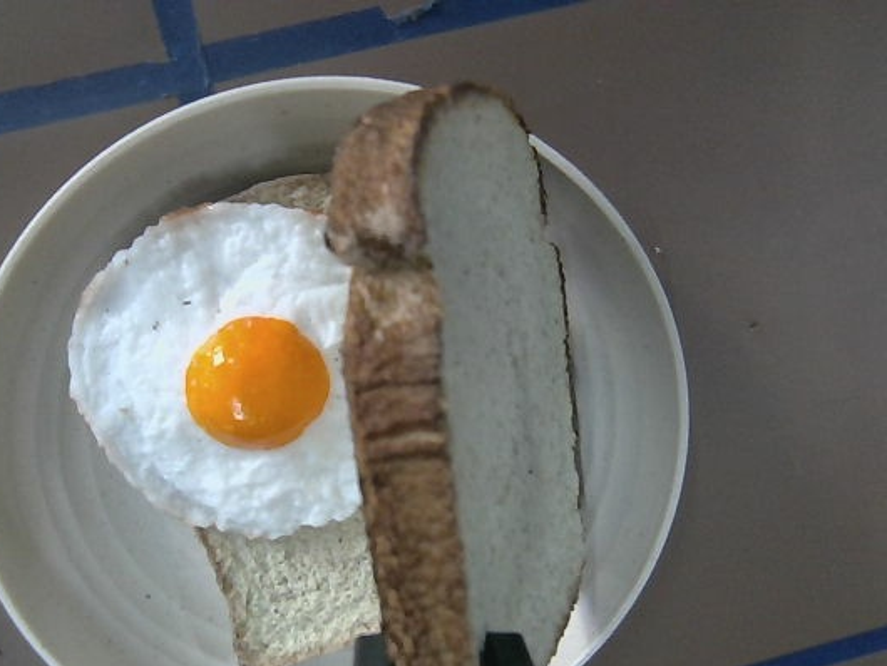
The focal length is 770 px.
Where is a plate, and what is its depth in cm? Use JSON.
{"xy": [44, 618], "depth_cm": 21.4}
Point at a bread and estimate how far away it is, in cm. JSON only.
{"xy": [494, 367], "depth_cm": 15.8}
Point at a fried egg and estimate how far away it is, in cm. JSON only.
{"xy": [245, 384], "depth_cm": 19.4}
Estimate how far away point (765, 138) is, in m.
0.230
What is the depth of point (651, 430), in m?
0.231
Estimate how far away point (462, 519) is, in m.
0.136
